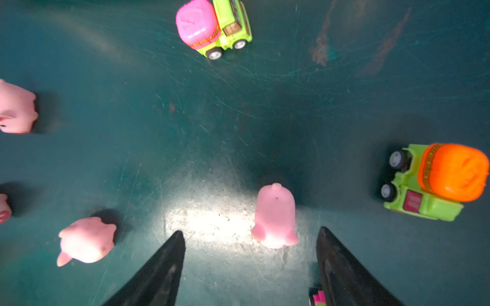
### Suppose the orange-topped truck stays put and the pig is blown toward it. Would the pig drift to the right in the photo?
yes

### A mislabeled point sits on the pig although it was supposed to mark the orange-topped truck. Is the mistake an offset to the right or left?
left

